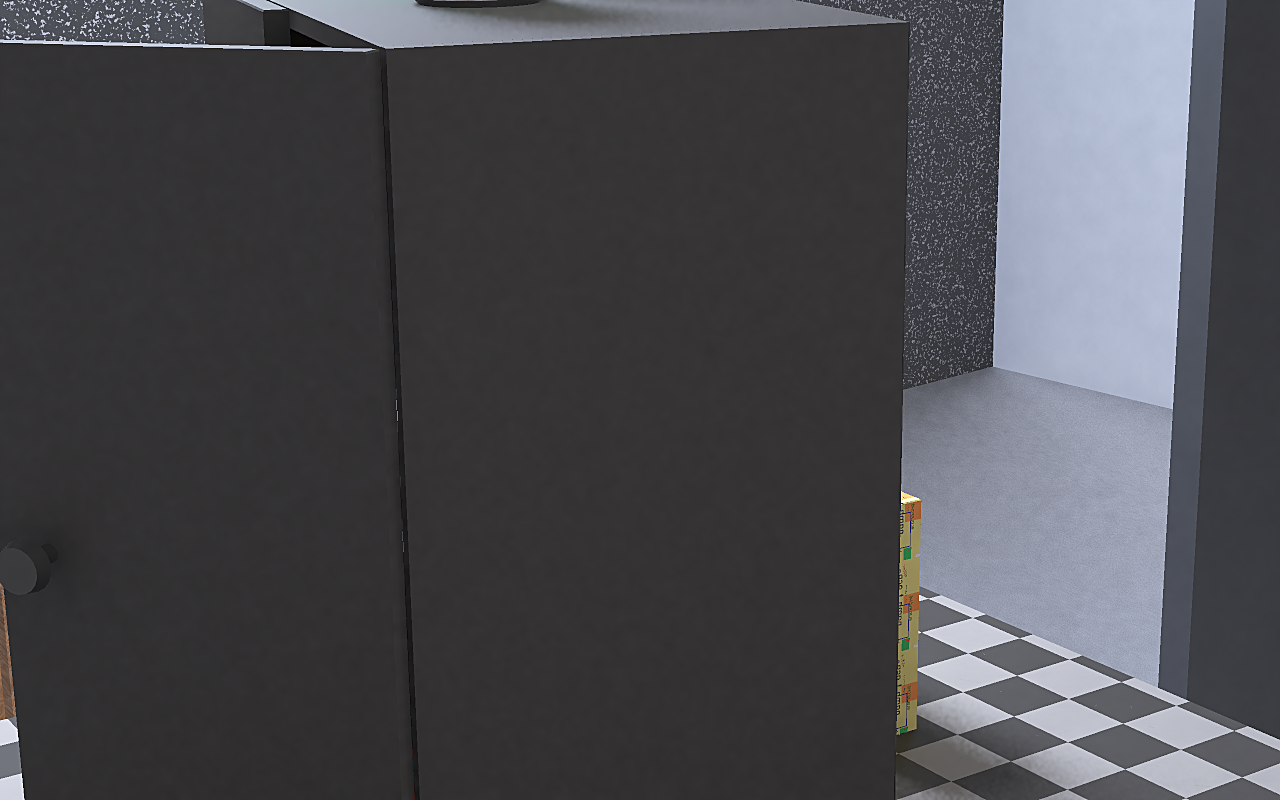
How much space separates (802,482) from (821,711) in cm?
12.5

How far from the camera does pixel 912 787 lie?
1.365m

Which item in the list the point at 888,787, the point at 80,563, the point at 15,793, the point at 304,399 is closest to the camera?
the point at 304,399

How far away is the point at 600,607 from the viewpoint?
3.441 ft

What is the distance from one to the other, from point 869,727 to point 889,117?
12.49 inches

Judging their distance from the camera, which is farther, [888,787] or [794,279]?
[888,787]

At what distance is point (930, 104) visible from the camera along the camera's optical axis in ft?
15.053

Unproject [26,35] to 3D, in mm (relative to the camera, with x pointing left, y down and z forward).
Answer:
(928, -551, 3254)

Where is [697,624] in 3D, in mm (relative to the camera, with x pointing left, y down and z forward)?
(-29, 112, 1069)

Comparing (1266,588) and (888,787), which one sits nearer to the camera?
(888,787)

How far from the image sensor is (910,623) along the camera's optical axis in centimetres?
142.5

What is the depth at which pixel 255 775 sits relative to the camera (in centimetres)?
105.8

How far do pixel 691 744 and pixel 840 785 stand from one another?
0.091 metres

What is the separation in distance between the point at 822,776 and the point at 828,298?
0.833ft

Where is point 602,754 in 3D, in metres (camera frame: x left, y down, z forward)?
(0.019, 0.176, 1.069)

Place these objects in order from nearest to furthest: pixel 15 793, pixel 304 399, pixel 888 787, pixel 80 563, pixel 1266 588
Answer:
pixel 304 399 → pixel 80 563 → pixel 888 787 → pixel 15 793 → pixel 1266 588

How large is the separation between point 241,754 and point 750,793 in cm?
25.8

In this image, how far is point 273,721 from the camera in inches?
41.17

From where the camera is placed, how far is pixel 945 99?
4.616 m

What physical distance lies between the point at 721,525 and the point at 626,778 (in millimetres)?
137

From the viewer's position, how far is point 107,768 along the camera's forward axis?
3.566 feet

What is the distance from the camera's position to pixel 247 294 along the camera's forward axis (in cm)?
98.9
